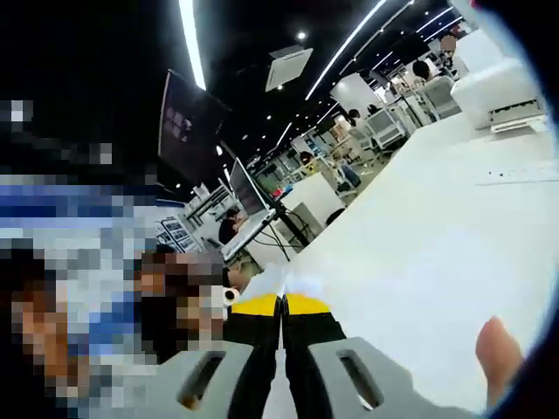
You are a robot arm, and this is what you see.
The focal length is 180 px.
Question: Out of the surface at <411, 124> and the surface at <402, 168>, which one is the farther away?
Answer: The surface at <411, 124>.

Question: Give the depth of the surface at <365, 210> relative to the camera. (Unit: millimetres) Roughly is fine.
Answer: 503 mm.

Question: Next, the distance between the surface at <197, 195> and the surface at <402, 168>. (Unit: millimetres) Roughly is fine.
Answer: 4796 mm.

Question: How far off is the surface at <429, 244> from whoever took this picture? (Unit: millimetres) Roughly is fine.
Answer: 224 mm.

